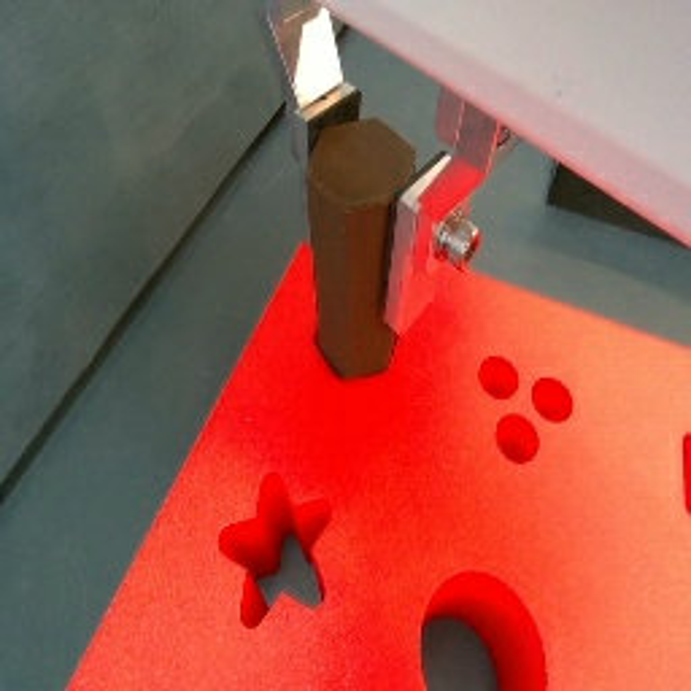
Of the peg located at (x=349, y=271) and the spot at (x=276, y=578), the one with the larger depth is the spot at (x=276, y=578).
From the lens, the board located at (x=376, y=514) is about 143 millimeters away.
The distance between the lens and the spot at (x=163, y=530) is 140 millimeters.
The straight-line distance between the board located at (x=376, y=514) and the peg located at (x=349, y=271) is 62 millimeters.
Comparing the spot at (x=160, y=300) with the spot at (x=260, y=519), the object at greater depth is the spot at (x=160, y=300).
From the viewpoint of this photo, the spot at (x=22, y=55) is 222 millimeters away.
